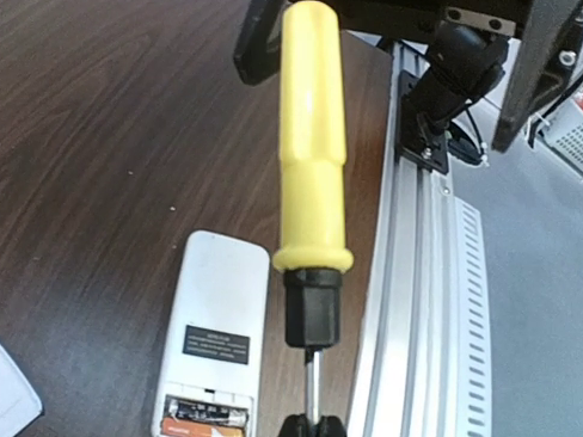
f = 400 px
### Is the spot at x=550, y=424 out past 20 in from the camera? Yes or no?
No.

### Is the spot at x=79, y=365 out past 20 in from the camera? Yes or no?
No.

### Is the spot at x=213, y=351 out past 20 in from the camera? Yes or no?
No.

